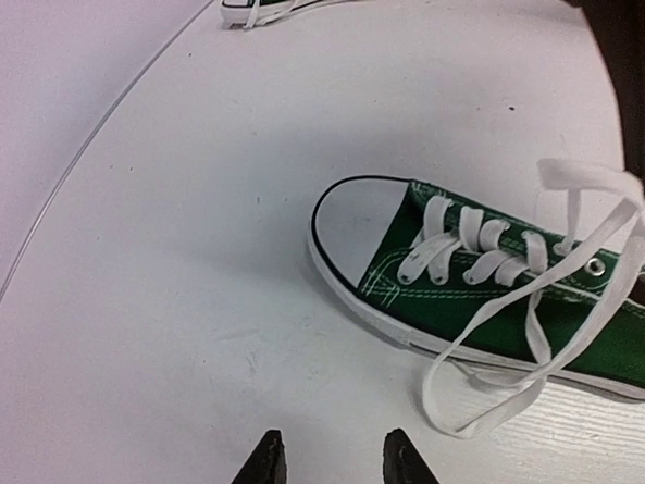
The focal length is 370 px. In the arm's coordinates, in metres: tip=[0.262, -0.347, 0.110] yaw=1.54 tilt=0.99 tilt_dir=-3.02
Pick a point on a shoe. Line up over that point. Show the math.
Shoe: at (455, 277)
Where the gripper would land: (384, 444)
Gap right in the image: about 0.043 m
Gap up in the image: about 0.077 m
Image right, in the arm's axes = (cos(yaw), sin(yaw)) = (cos(1.54), sin(1.54)) = (0.031, 1.000)
Image up, in the arm's axes = (-sin(yaw), cos(yaw)) = (-1.000, 0.031)
Move = gap right * image right + gap up * image up = 0.043 * (0.031, 1.000) + 0.077 * (-1.000, 0.031) = (-0.076, 0.045) m
New position = tip + move = (0.262, -0.347) + (-0.076, 0.045) = (0.186, -0.302) m
Distance to move = sqrt((-0.076)^2 + 0.045^2) = 0.088 m
Lined up to begin with (within 0.02 m)? 0.088 >= 0.02, so no
